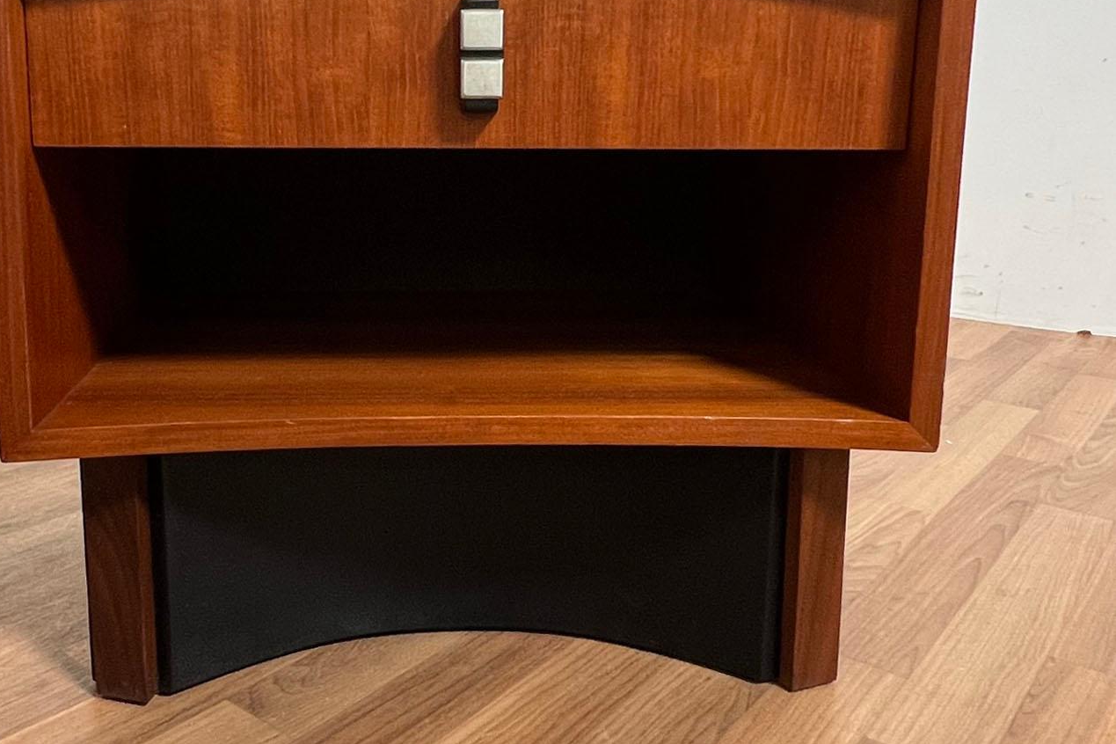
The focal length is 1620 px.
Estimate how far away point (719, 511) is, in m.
1.033
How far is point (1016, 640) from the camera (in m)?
1.089
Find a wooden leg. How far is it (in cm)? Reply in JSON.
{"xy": [120, 577], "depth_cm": 99.4}
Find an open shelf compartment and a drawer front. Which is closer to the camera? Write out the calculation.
Open shelf compartment: at (461, 301), depth ≈ 118.0 cm
Drawer front: at (412, 57), depth ≈ 89.1 cm
Comparison: 89.1 < 118.0
Closer to the camera: drawer front
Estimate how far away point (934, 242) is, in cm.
91.2
